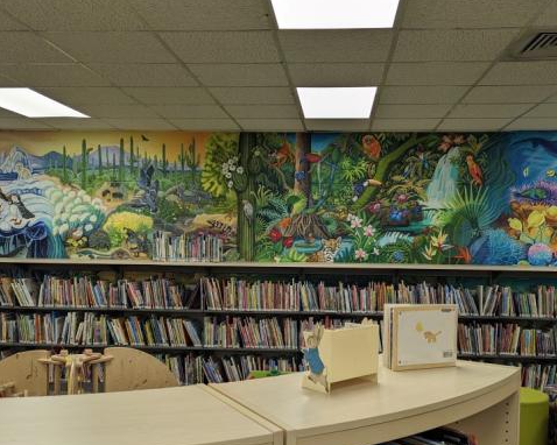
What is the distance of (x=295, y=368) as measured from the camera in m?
5.30

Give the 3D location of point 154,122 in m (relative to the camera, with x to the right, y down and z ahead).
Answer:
(-1.12, -0.89, 5.18)

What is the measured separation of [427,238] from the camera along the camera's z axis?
542cm

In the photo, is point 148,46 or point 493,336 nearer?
point 148,46

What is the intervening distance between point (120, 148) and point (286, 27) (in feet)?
10.9

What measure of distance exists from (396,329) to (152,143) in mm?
4336

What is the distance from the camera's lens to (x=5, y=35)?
3066 millimetres

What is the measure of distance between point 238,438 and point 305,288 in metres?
4.14

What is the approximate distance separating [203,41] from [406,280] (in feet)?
10.6

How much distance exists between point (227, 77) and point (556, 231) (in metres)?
3.55

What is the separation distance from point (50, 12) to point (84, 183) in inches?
125

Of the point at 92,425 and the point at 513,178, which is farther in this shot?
the point at 513,178

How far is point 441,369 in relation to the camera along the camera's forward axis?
187cm

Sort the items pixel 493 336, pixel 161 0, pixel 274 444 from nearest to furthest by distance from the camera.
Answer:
pixel 274 444 < pixel 161 0 < pixel 493 336

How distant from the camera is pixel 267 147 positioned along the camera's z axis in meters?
5.61

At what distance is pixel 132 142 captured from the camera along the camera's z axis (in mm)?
5717

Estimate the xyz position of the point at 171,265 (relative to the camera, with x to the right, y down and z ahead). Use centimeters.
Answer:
(-100, 41, 524)

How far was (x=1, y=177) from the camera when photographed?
583 centimetres

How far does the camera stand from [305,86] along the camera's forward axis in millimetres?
3877

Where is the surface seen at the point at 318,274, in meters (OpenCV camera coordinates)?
(0.41, 0.53, 5.52)

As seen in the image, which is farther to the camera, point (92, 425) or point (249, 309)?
point (249, 309)

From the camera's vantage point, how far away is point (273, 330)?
526 centimetres

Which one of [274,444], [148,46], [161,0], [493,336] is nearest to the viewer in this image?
[274,444]
